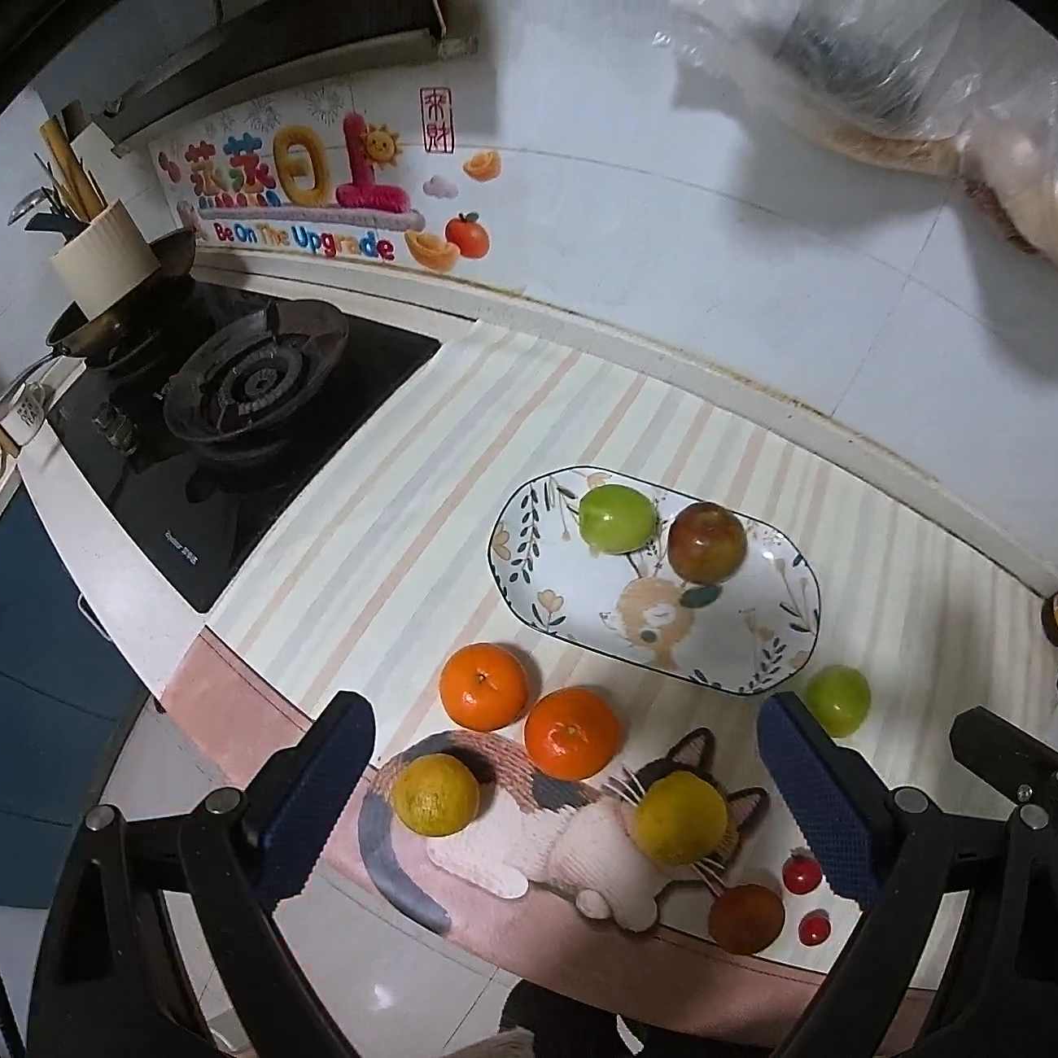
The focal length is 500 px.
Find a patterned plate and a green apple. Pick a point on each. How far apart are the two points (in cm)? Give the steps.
Patterned plate: pixel (743, 633), depth: about 38.4 cm
Green apple: pixel (616, 519), depth: about 37.5 cm
Difference in the image plane: about 13.9 cm
Depth difference = 38.4 - 37.5 = 0.9 cm
Distance = sqrt(difference in the image plane^2 + depth difference^2) = sqrt(13.9^2 + 0.9^2) = 13.9 cm
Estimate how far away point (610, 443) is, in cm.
48.1
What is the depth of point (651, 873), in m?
0.302
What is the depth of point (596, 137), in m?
0.325
